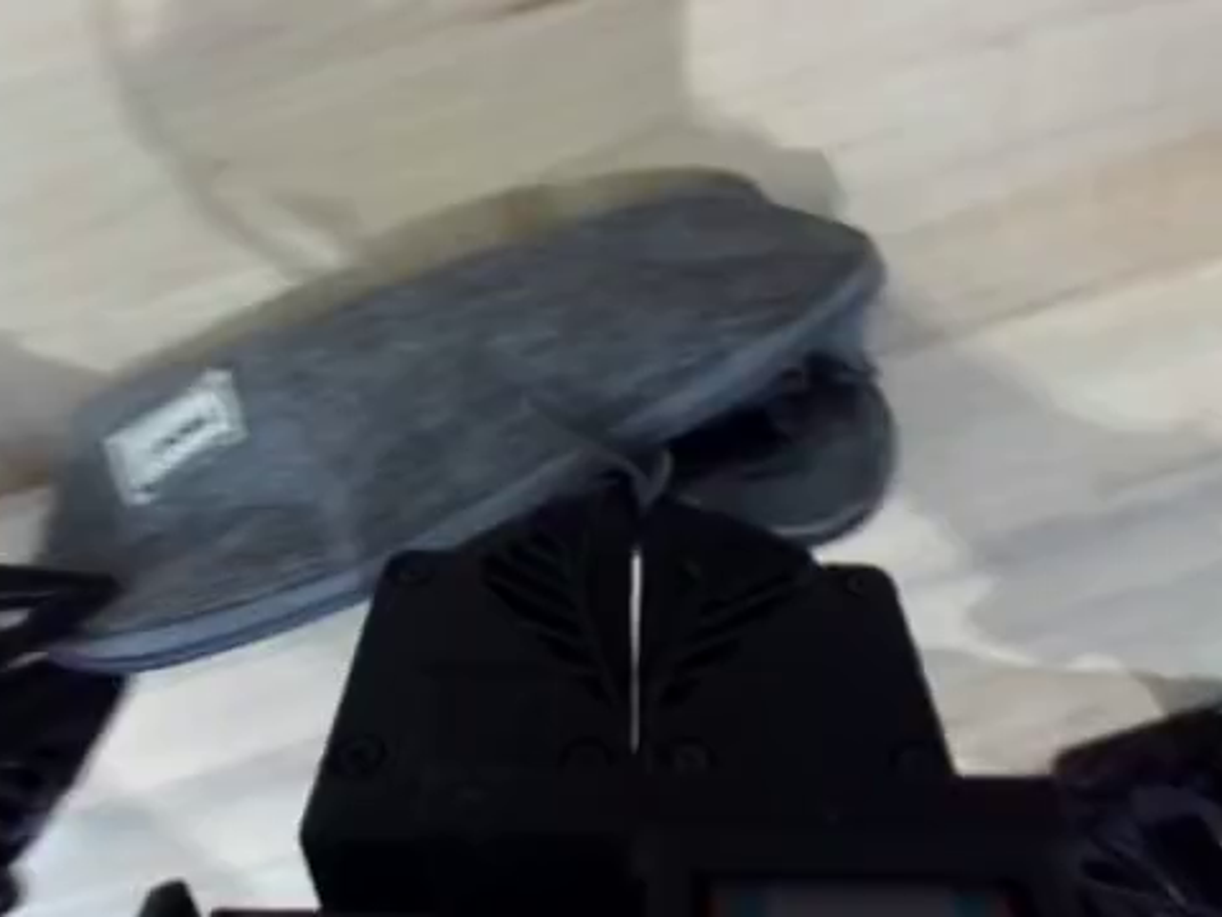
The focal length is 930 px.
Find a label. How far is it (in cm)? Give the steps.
Position in the image: (192, 429)
Edge pixels: (115, 478), (239, 398)
Span in pixels = sqrt((239 - 115)**2 + (478 - 398)**2) = 148 px
True span ~ 4.0 cm
Depth = focal length * true span / span in pixels = 930 * 4.0 / 148 = 25.1 cm
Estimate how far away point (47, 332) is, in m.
0.261
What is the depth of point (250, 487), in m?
0.240
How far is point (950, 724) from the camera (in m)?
0.423
